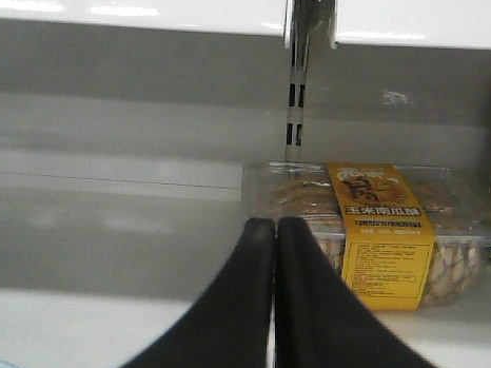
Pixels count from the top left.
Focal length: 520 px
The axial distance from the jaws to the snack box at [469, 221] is 29.3 centimeters.
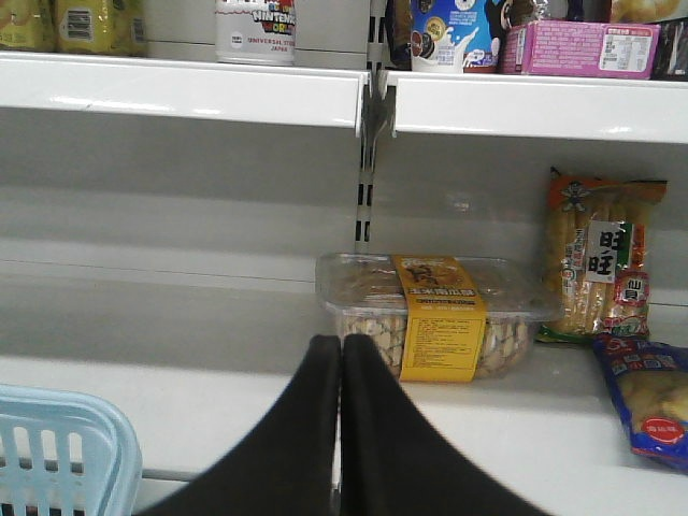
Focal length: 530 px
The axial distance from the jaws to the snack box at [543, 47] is 27.7 centimeters.
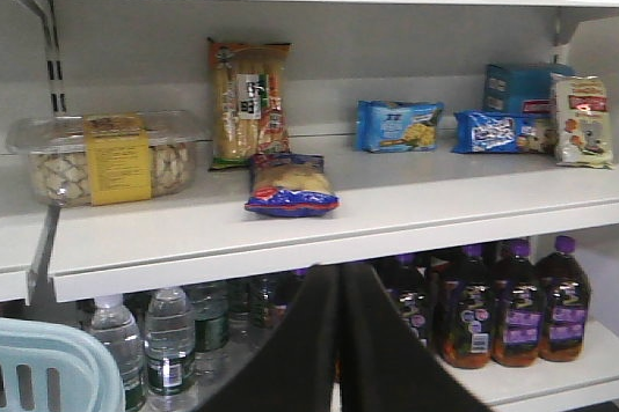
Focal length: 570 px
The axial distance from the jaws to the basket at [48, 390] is 18.2 centimeters.
